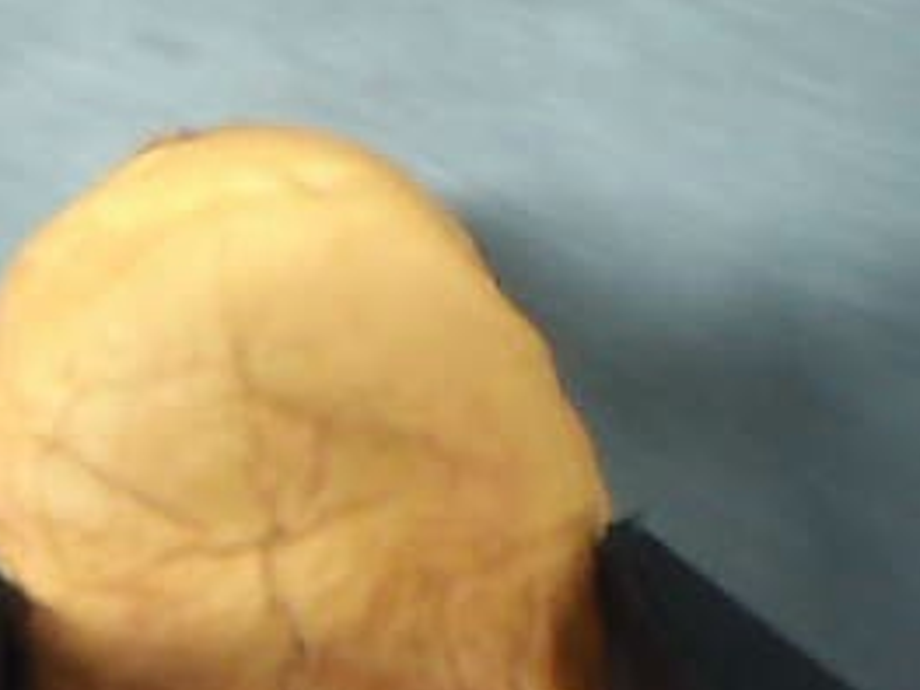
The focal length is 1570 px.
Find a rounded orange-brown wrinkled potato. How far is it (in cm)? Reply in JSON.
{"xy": [295, 488], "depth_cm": 11.1}
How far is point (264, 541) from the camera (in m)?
0.110
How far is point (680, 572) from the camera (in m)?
0.113
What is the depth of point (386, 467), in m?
0.112
